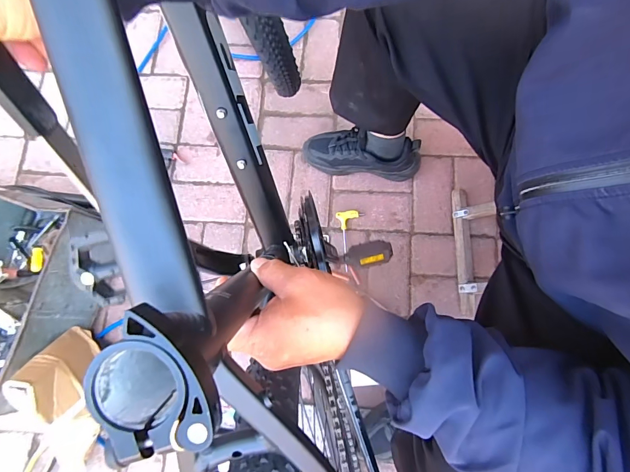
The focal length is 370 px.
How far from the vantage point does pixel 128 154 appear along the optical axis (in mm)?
180

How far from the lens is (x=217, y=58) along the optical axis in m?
0.38

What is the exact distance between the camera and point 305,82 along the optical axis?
38.88 inches

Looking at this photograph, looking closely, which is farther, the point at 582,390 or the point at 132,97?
the point at 582,390

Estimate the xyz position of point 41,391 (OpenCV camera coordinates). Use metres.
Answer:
(-0.451, 0.259, 0.646)

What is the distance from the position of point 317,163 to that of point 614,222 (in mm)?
706

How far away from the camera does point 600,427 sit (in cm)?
25.2

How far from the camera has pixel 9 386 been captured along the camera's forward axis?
2.044 ft

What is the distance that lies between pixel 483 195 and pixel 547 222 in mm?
660

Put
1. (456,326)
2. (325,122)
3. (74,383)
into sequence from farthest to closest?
1. (325,122)
2. (74,383)
3. (456,326)

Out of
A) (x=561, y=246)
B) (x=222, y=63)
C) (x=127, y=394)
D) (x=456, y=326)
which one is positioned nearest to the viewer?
(x=127, y=394)

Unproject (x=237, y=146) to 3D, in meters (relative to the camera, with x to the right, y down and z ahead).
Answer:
(-0.089, -0.104, 0.436)

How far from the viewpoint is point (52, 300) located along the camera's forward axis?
0.74 meters

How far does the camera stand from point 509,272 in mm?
511

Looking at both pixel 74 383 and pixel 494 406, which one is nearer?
pixel 494 406

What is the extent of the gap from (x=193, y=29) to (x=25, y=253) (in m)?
0.80

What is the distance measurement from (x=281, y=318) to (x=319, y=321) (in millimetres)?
29

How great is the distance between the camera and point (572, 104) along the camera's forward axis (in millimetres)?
250

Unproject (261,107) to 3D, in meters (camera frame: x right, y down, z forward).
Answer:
(-0.137, -0.334, 0.981)

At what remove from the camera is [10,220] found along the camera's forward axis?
0.87 m

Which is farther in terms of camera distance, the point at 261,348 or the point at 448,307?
the point at 448,307

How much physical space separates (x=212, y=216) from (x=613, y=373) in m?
0.82

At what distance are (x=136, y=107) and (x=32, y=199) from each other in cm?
78.5
